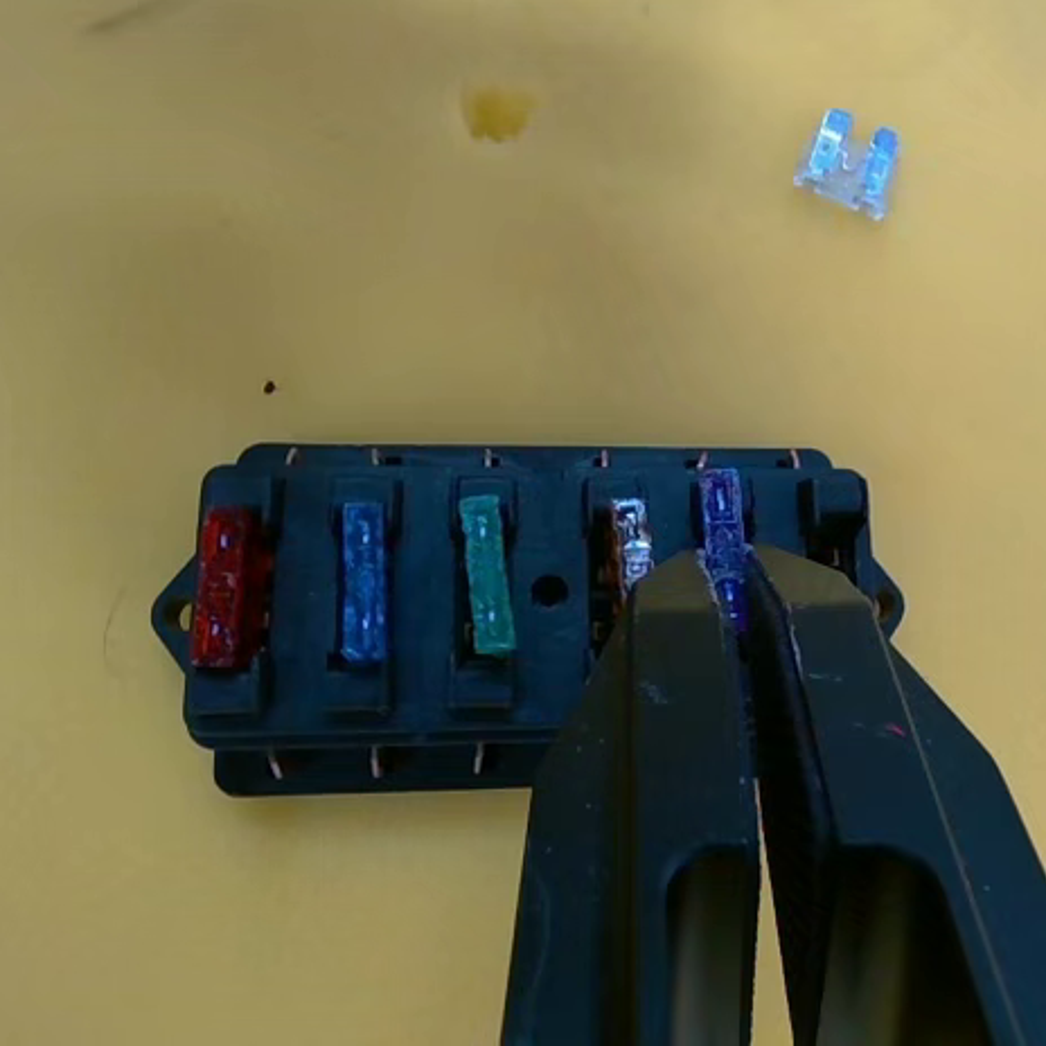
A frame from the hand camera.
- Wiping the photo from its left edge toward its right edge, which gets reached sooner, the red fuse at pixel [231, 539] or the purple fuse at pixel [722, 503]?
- the red fuse
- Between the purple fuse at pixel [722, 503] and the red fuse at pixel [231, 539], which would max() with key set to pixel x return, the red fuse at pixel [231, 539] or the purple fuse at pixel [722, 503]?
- the purple fuse
